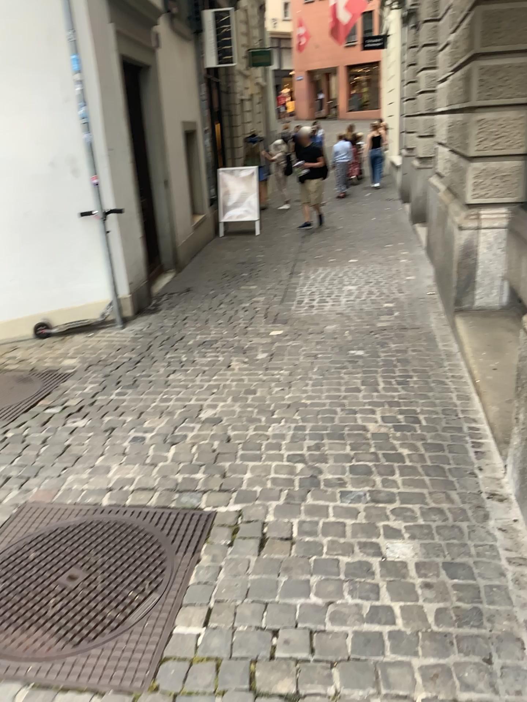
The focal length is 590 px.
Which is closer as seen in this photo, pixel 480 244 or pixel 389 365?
pixel 389 365

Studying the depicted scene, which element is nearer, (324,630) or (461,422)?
(324,630)

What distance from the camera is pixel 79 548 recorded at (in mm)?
2102

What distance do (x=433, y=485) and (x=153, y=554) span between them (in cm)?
113

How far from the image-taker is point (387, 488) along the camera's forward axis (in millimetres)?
2365

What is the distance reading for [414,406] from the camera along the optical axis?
3143mm

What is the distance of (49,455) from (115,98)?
3.27 metres

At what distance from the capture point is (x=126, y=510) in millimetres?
2307

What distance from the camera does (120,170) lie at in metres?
4.89

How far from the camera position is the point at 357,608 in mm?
1729

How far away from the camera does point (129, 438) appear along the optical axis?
115 inches

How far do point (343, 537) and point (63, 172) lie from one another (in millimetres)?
3699

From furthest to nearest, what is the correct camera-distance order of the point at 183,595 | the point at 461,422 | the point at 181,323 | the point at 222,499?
the point at 181,323, the point at 461,422, the point at 222,499, the point at 183,595

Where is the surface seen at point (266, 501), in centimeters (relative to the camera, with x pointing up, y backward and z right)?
(-63, -231, 2)

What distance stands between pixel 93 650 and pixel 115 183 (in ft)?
12.8

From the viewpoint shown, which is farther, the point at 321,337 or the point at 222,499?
the point at 321,337

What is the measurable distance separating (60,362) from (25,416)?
2.97ft

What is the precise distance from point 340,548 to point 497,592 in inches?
19.8

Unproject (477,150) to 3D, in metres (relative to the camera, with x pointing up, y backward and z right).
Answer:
(1.29, -3.93, 1.45)

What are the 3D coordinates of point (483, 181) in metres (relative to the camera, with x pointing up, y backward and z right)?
(1.10, -3.95, 1.49)

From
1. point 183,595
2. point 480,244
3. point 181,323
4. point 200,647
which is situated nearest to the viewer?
point 200,647

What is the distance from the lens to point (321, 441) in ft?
9.20

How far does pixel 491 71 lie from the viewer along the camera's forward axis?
12.4ft
